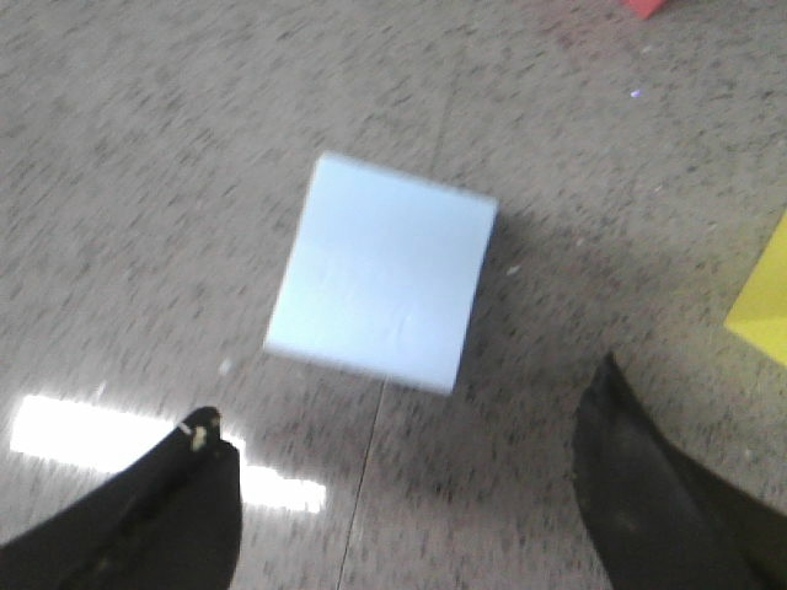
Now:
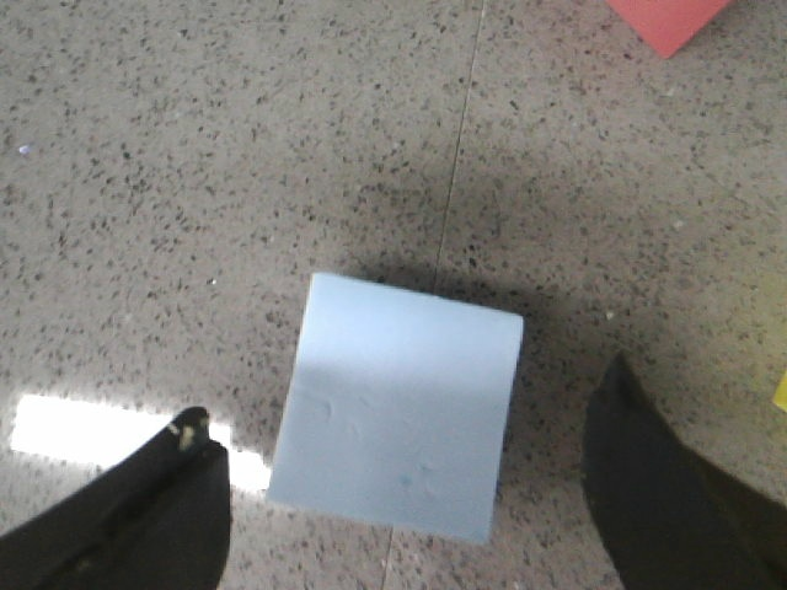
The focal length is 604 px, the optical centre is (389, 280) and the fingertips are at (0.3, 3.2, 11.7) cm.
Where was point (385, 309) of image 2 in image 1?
[378, 193]
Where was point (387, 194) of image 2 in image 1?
[388, 125]
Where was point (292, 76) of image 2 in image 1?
[314, 15]
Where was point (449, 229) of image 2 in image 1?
[440, 158]
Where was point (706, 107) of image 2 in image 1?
[676, 64]
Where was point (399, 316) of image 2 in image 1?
[390, 200]
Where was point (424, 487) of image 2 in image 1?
[402, 335]
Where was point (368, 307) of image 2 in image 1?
[364, 191]
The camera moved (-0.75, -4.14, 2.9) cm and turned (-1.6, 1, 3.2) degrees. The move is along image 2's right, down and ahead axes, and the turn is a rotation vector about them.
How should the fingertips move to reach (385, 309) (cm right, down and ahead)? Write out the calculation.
In image 1: (378, 193)
Lens distortion: small
Corrected for the turn = (378, 193) rotated by (1.6, -1, -3.2) degrees = (362, 177)
Shift in y = 177 - 309 = -132 px
Pixels from centre = 177 - 280 = -103 px
Depth = (focal length × move down - pixels from centre × move ahead) / shift = (604 × (-4.14) - (-103) × 2.9) / (-132) = (-2500.56 - (-298.7)) / (-132) = -2201.86 / (-132) = 16.7 cm
Right of the camera = (x - centre x) × depth / focal length = (385 - 389) × 16.7 / 604 = -0.1 cm
Down from the camera = (y - centre y) × depth / focal length = (309 - 280) × 16.7 / 604 = 0.8 cm
From the fingertips = (right, down, depth) - fingertips = (-0.1, 0.8, 16.7) - (0.3, 3.2, 11.7) = (-0.4, -2.4, 5.0) cm
Between the fingers? no
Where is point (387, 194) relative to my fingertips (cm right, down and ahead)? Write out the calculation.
In image 1: (388, 125)
Lens distortion: small
Corrected for the turn = (388, 125) rotated by (1.6, -1, -3.2) degrees = (368, 107)
Shift in y = 107 - 194 = -87 px
Pixels from centre = 107 - 280 = -173 px
Depth = (focal length × move down - pixels from centre × move ahead) / shift = (604 × (-4.14) - (-173) × 2.9) / (-87) = (-2500.56 - (-501.7)) / (-87) = -1998.86 / (-87) = 23.0 cm
Right of the camera = (x - centre x) × depth / focal length = (387 - 389) × 23.0 / 604 = -0.1 cm
Down from the camera = (y - centre y) × depth / focal length = (194 - 280) × 23.0 / 604 = -3.3 cm
From the fingertips = (right, down, depth) - fingertips = (-0.1, -3.3, 23.0) - (0.3, 3.2, 11.7) = (-0.4, -6.5, 11.3) cm
Between the fingers? no
